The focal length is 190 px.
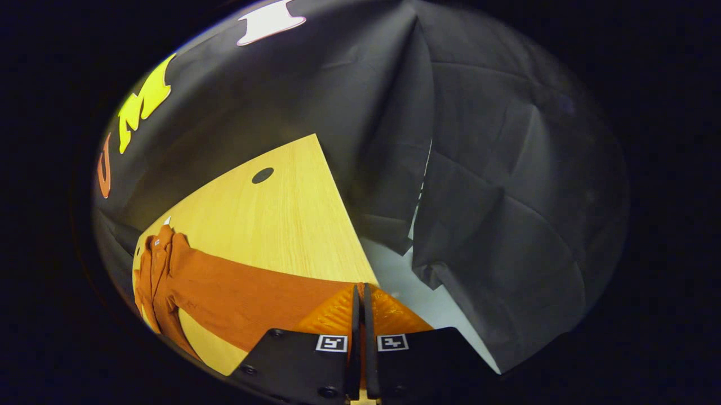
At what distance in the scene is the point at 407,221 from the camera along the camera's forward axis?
854 millimetres

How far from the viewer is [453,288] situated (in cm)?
63.0

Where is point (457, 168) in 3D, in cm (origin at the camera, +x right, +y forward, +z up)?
(28.6, 47.3, 13.1)

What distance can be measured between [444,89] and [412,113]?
14.5cm

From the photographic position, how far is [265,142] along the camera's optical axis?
41.1 centimetres

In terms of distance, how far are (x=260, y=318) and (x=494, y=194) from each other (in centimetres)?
53.9

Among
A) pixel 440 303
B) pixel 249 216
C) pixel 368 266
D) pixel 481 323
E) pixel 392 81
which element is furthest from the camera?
pixel 440 303

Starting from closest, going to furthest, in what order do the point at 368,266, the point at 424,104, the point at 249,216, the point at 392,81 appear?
the point at 368,266
the point at 249,216
the point at 392,81
the point at 424,104

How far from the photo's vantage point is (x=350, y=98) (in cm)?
40.8

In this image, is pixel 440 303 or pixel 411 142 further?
pixel 440 303

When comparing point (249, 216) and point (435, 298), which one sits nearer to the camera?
point (249, 216)

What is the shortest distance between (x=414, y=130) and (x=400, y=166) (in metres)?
0.160

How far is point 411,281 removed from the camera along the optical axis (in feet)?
2.714

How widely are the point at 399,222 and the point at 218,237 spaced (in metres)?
0.755

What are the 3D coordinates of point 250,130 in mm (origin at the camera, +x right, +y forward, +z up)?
(-287, 367, 228)

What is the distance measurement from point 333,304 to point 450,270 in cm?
68.8

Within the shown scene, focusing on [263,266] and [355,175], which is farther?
[355,175]

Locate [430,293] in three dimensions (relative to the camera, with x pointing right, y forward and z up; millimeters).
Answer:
(344, 763, -488)

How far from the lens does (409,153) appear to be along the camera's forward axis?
586mm

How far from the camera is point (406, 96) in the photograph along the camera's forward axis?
17.27 inches

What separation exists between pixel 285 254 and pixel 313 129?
395 millimetres

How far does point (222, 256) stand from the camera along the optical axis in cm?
19.8

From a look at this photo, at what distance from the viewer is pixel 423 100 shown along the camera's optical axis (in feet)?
1.456
